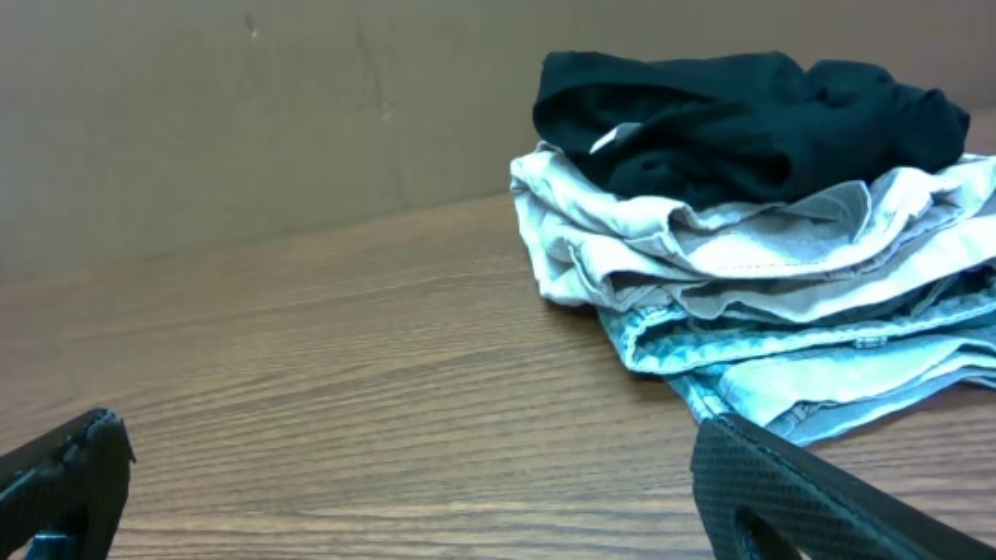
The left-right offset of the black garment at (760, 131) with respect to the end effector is 17.5cm right.
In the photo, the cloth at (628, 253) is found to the right of the gripper.
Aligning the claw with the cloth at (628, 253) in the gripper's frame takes 11.5cm right and 7.7cm down.
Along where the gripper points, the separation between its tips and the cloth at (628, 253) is 21.4cm.
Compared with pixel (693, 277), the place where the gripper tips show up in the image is lower.
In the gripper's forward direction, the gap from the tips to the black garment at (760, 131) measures 22.4cm.
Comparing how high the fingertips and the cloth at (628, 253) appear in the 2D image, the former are lower.
